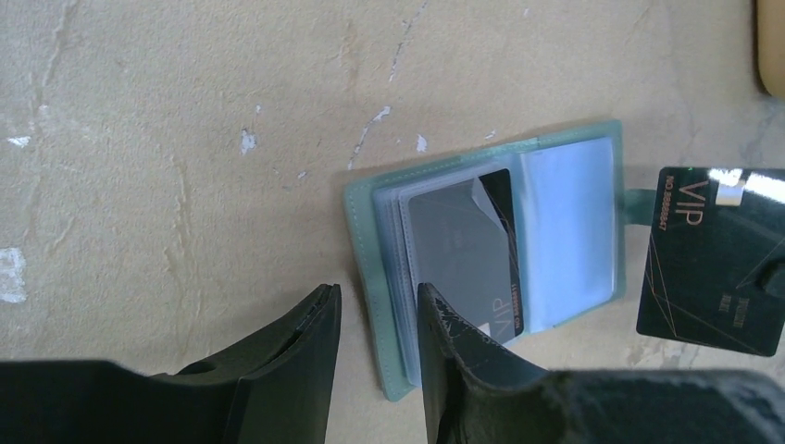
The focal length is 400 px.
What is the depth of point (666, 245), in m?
0.180
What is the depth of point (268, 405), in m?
0.064
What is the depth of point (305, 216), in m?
0.157
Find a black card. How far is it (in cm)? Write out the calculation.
Pixel: (712, 293)
Endpoints: (707, 345), (733, 170)
Size in the image = sqrt((733 - 707)**2 + (345 - 170)**2) = 177 px
Actual size ~ 7.9 cm
Depth = focal length * actual size / size in the image = 400 * 7.9 / 177 = 17.9 cm
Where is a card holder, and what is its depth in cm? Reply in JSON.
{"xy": [385, 231], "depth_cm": 16.1}
